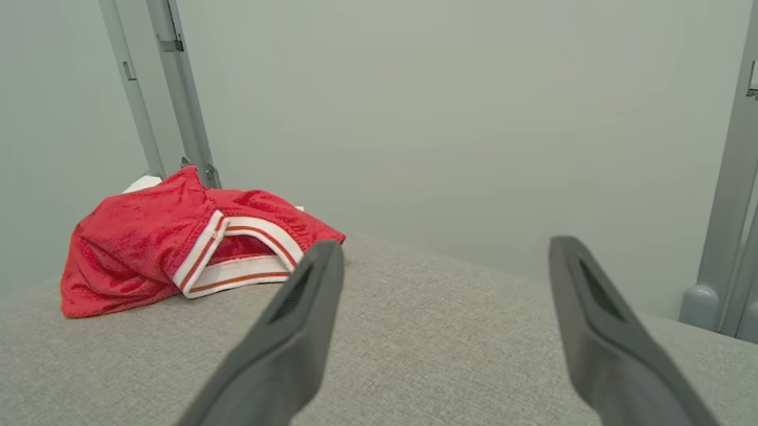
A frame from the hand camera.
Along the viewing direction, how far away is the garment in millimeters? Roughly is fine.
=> 389 mm
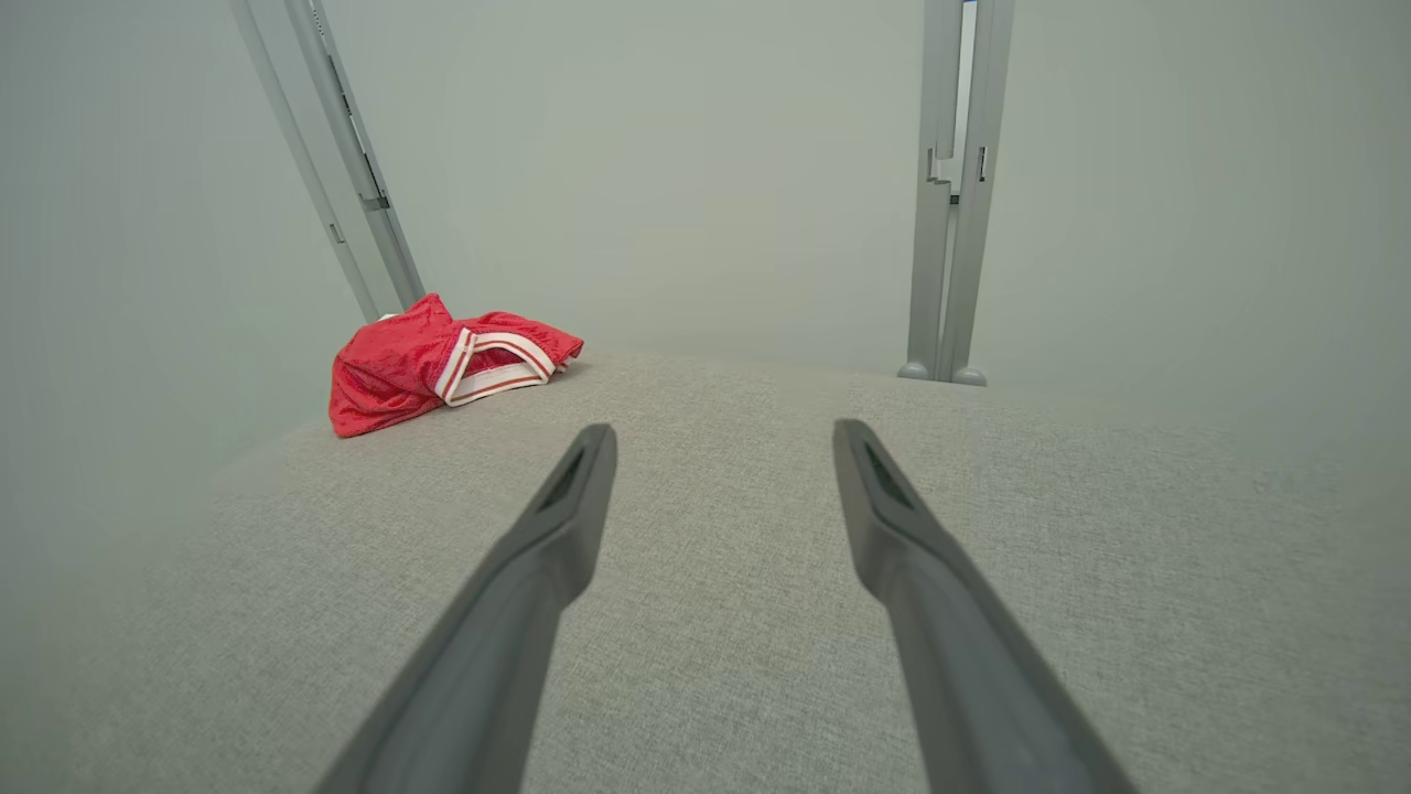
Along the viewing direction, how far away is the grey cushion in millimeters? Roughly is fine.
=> 211 mm
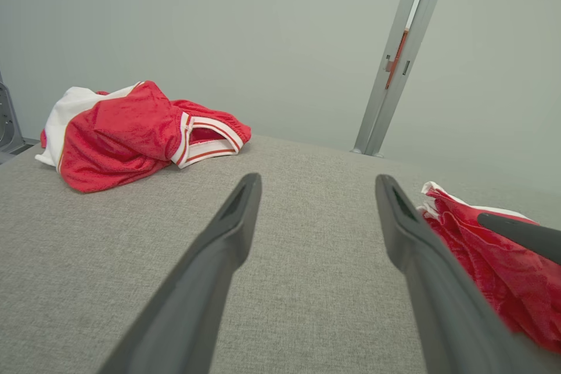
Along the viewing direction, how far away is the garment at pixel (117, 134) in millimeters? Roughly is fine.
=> 280 mm
